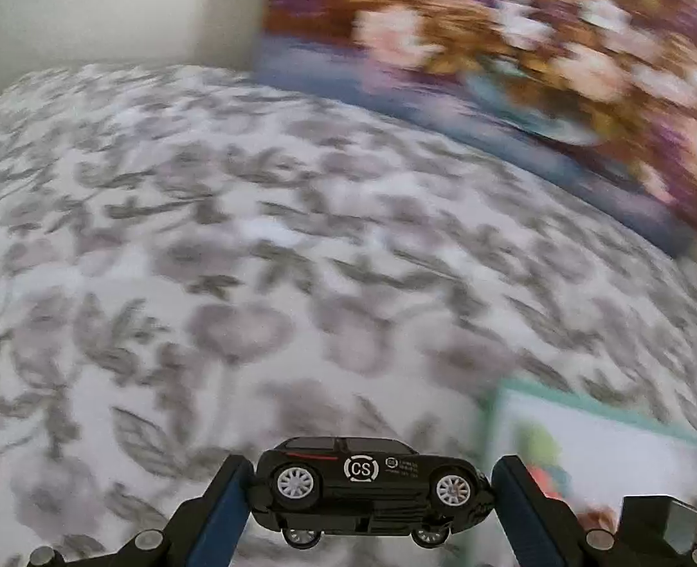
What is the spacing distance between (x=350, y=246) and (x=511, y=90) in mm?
247

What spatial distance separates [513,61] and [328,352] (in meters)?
0.34

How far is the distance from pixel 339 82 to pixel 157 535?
0.44 metres

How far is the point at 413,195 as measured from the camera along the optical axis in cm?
34.0

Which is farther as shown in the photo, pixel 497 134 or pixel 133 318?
pixel 497 134

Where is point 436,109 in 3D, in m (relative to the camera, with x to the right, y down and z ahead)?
(0.091, -0.192, 0.394)

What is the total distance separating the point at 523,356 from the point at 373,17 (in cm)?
35.4

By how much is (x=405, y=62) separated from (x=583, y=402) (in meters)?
0.36

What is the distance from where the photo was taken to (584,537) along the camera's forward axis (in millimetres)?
59

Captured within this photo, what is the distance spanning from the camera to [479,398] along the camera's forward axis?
24.3 cm

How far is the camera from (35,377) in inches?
7.97

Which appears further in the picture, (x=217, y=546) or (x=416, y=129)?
(x=416, y=129)

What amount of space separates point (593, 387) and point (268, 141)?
1.175ft

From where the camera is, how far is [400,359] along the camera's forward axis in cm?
25.1

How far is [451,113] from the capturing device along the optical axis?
15.41 inches

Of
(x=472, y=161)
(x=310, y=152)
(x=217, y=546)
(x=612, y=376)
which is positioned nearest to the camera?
(x=217, y=546)

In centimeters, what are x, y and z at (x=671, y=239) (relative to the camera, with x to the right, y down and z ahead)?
(40.4, -7.9, 37.8)

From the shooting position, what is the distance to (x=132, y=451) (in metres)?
0.19

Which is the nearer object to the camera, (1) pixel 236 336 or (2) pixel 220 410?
(2) pixel 220 410

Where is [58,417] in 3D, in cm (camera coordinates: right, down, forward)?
(-18.8, 7.4, 19.2)

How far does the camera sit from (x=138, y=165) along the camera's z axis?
323mm

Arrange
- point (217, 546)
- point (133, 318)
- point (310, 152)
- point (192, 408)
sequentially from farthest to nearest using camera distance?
1. point (310, 152)
2. point (133, 318)
3. point (192, 408)
4. point (217, 546)

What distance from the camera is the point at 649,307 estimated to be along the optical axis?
12.87 inches
